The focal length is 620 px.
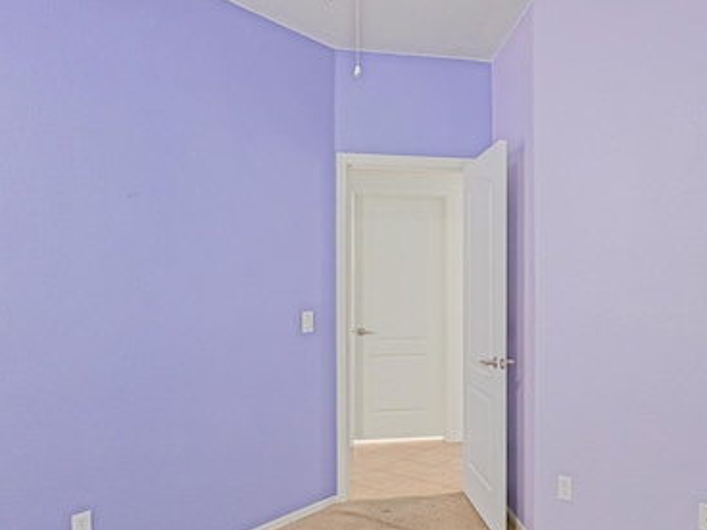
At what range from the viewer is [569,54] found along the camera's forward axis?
277 centimetres

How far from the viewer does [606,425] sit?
2601 mm

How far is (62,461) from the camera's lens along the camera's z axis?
8.21 feet

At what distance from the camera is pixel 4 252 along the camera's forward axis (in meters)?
2.38

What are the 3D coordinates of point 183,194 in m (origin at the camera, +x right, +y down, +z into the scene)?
(-0.76, -0.32, 2.97)

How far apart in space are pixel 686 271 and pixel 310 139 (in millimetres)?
2109

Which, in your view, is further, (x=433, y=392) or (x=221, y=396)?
(x=433, y=392)

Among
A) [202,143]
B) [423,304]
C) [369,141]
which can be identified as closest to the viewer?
[202,143]

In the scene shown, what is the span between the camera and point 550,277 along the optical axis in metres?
2.79

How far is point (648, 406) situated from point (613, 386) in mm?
167

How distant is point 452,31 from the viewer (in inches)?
131

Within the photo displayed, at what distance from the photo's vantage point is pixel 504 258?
2.95 m

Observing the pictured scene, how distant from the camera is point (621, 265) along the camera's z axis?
2.57 m

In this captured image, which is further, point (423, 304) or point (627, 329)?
point (423, 304)

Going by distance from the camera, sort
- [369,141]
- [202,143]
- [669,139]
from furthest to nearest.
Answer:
[369,141]
[202,143]
[669,139]

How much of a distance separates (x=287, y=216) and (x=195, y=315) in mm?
766

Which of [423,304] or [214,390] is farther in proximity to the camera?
[423,304]

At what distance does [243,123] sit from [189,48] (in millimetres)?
415

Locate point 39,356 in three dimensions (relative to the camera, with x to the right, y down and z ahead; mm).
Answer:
(-1136, 340, 2453)

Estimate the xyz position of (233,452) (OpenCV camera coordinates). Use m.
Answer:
(-0.57, 0.92, 3.12)

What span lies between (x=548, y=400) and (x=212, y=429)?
5.25ft

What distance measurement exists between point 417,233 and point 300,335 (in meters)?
1.92

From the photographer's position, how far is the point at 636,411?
2.50 m
